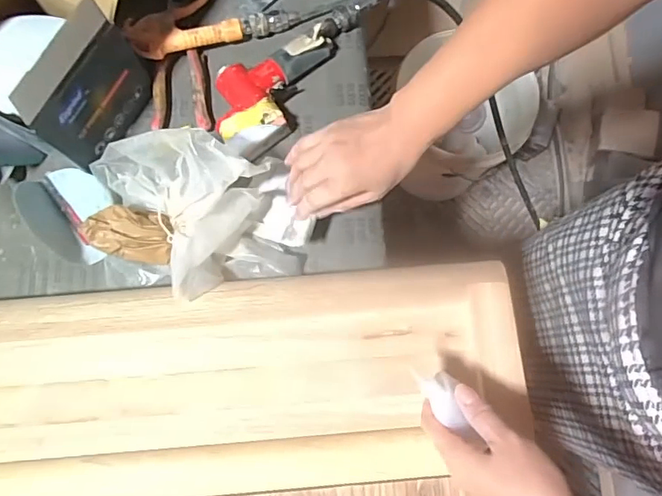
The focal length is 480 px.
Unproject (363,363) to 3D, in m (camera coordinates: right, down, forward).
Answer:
(0.032, 0.113, 0.469)

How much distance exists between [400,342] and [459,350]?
58 mm

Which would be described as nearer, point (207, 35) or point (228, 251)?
point (228, 251)

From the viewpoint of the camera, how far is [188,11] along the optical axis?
568 millimetres

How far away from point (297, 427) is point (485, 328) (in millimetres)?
203

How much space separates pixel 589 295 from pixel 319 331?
306mm

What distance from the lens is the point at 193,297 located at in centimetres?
46.6

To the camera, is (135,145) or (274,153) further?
(274,153)

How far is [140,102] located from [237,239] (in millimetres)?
204

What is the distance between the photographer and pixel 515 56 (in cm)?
34.6

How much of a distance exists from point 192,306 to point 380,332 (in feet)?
0.61

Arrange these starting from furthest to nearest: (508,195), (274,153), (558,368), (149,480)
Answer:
(508,195), (558,368), (274,153), (149,480)

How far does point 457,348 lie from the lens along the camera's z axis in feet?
1.53

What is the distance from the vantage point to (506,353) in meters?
0.45

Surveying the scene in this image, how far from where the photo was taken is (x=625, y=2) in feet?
0.97

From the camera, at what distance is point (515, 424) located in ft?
1.41

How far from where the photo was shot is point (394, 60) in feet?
4.92

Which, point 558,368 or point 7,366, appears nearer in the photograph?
point 7,366

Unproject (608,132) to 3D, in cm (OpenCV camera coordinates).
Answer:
(73.0, -30.6, 125.7)

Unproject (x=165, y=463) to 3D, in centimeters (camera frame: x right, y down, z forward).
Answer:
(-15.4, 20.1, 44.4)

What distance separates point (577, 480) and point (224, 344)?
1141mm

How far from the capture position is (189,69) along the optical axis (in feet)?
1.85

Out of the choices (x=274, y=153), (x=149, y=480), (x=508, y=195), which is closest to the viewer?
(x=149, y=480)
